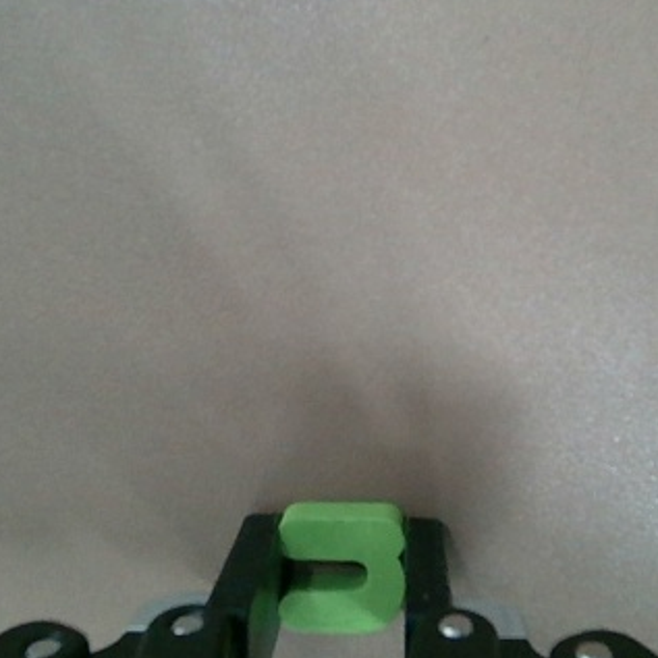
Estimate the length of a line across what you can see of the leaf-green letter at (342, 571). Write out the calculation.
Physical span ≈ 2.4 cm
Opposite edges: (342, 503), (342, 634)
Span in pixels = 634 − 503 = 131 px
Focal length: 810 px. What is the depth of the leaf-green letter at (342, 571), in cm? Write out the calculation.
Depth = focal length × physical span / span in pixels = 810 × 2.4 / 131 = 14.8 cm
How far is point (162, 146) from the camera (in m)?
0.148
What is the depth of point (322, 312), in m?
0.153
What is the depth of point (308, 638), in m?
0.161
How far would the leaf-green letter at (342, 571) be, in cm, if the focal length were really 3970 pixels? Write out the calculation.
Depth = focal length × physical span / span in pixels = 3970 × 2.4 / 131 = 72.7 cm
